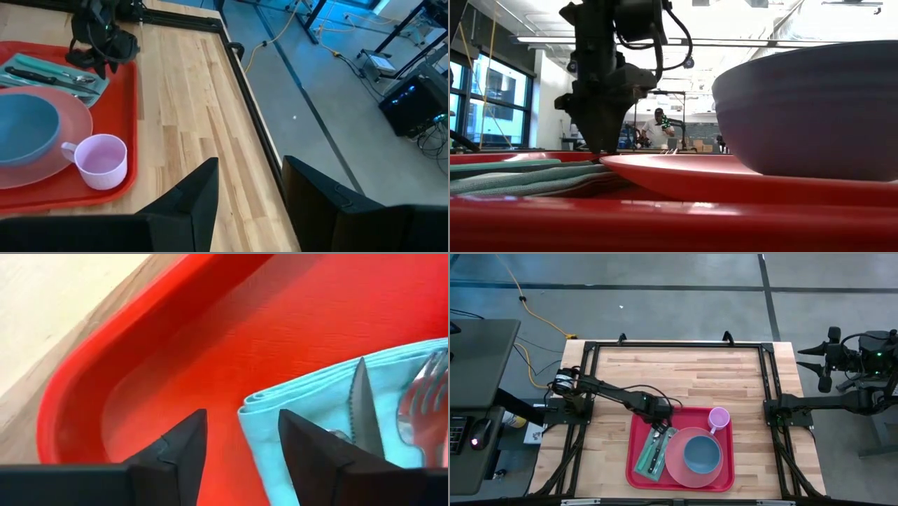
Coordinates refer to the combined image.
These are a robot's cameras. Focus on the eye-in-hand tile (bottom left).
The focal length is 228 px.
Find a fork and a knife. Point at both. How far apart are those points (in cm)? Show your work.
Fork: at (420, 394), depth ~ 12.6 cm
Knife: at (361, 405), depth ~ 12.7 cm
Gap in the image plane ~ 3.4 cm
Depth gap = 12.7 - 12.6 = 0.1 cm
Total distance = sqrt(gap in the image plane**2 + depth gap**2) = sqrt(3.4**2 + 0.1**2) = 3.4 cm
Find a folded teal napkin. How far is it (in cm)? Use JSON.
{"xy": [307, 400], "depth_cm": 12.4}
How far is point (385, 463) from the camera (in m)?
0.060
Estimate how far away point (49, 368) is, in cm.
13.3
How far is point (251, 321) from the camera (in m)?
0.129
